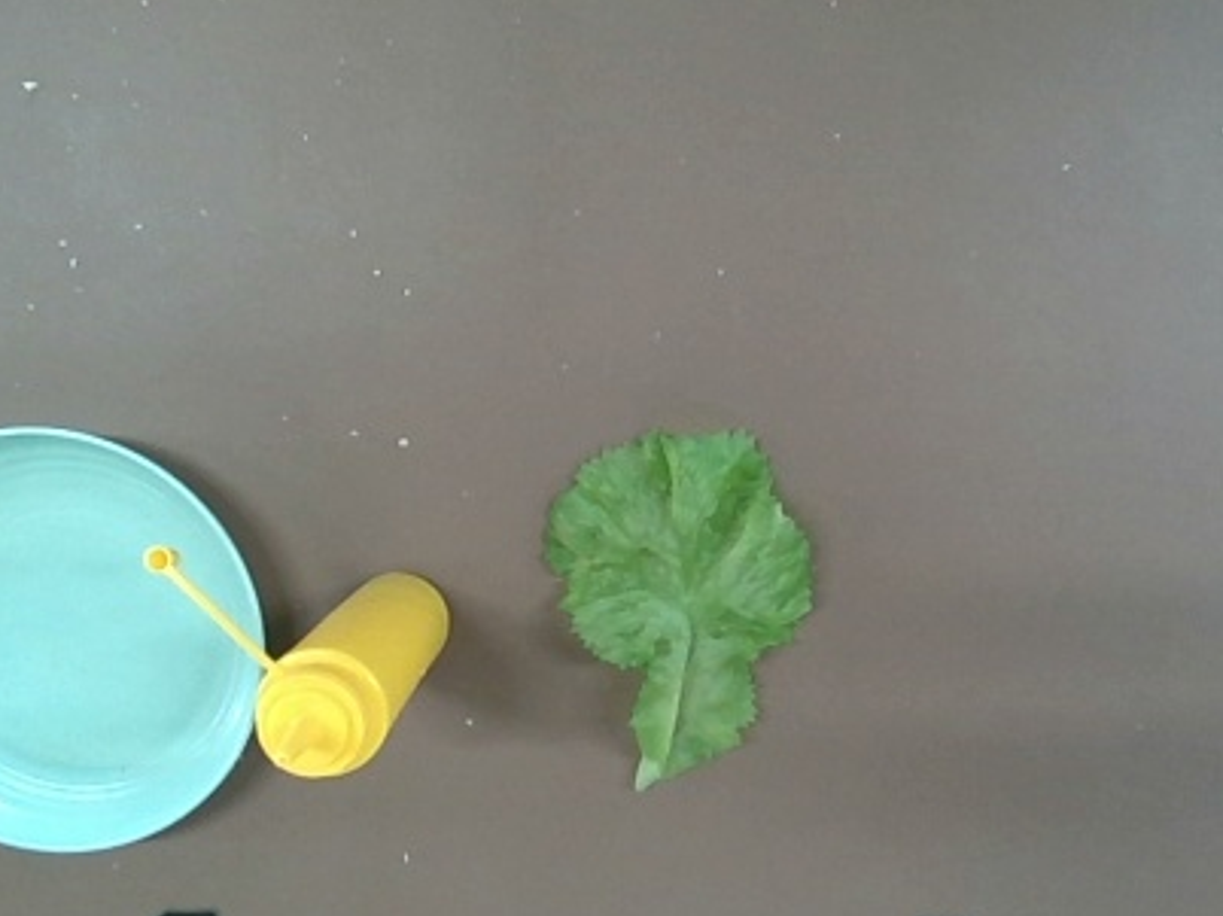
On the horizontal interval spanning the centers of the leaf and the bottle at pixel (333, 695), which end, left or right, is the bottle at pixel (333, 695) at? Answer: Left.
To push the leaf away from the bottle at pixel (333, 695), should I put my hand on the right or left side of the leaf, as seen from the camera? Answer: Left.
